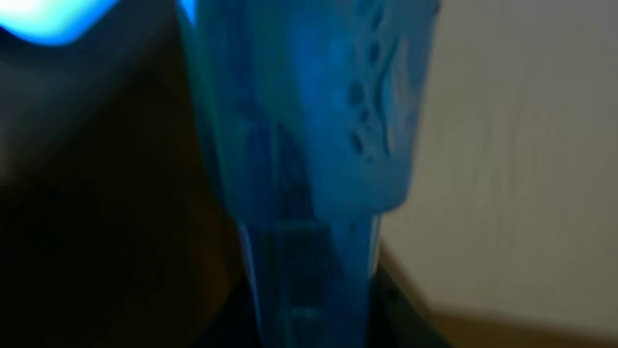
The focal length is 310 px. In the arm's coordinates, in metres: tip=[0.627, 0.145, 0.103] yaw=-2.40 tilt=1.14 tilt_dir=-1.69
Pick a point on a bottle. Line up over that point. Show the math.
Bottle: pixel (307, 67)
Where the gripper would land: (113, 266)
Offset right in the picture ~ -0.039 m (measured parallel to the ground, though from here the point appears right of the landing spot)
Offset up in the picture ~ 0.046 m
Picture right, in the arm's axes = (cos(yaw), sin(yaw)) = (cos(-2.40), sin(-2.40)) = (-0.737, -0.675)
Picture up, in the arm's axes = (-sin(yaw), cos(yaw)) = (0.675, -0.737)
Move = offset right * picture right + offset up * picture up = -0.039 * (-0.737, -0.675) + 0.046 * (0.675, -0.737) = (0.060, -0.008) m
New position = tip + move = (0.627, 0.145) + (0.060, -0.008) = (0.687, 0.137) m
Length of the move = sqrt(0.060**2 + (-0.008)**2) = 0.061 m
Already lined up (within 0.02 m)? 0.061 >= 0.02, so no
